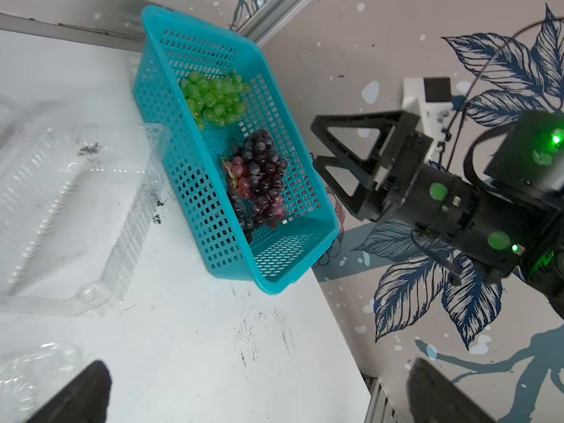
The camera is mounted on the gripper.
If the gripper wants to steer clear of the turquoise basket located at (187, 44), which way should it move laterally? right
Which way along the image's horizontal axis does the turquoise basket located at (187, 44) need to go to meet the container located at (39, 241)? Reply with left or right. left
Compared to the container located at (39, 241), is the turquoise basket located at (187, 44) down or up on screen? up
